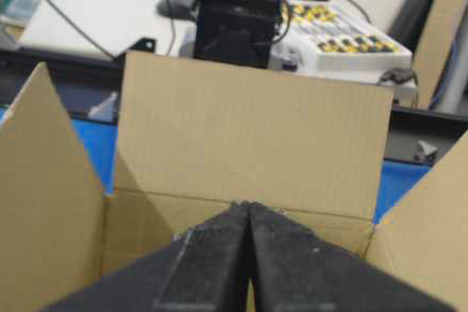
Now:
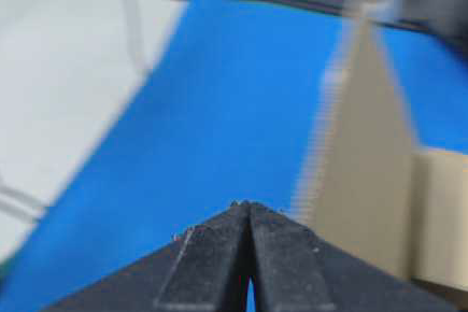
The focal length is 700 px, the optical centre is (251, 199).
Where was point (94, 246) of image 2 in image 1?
out of view
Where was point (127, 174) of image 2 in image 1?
out of view
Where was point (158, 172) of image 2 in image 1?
out of view
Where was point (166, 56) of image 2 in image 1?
out of view
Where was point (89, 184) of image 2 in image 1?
out of view
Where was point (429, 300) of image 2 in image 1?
on the gripper
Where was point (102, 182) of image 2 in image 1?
out of view
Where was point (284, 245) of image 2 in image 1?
on the gripper
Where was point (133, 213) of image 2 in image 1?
out of view
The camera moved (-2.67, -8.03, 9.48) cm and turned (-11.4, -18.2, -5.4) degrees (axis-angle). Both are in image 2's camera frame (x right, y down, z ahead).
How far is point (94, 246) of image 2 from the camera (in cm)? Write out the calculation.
In image 1: out of view, so can't triangulate
Depth ≈ 47.5 cm
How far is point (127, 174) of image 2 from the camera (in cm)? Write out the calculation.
In image 1: out of view, so can't triangulate
Depth ≈ 53.0 cm
